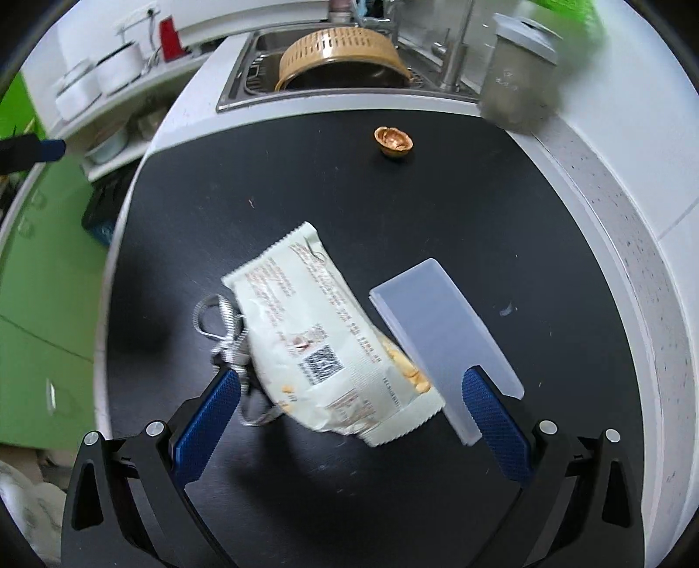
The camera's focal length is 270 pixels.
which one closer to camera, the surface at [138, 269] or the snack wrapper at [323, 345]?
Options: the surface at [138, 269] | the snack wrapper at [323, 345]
the snack wrapper at [323, 345]
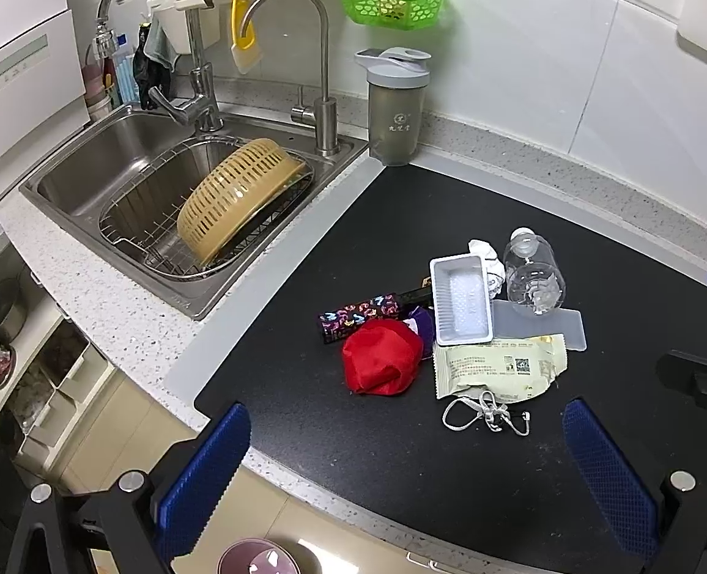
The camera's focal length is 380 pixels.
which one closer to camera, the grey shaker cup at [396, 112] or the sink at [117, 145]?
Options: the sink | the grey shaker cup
the grey shaker cup
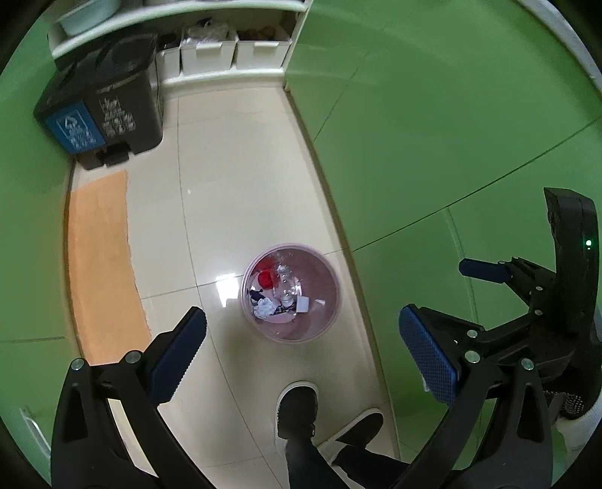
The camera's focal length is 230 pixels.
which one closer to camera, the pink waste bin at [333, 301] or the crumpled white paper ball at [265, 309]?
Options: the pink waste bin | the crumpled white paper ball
the pink waste bin
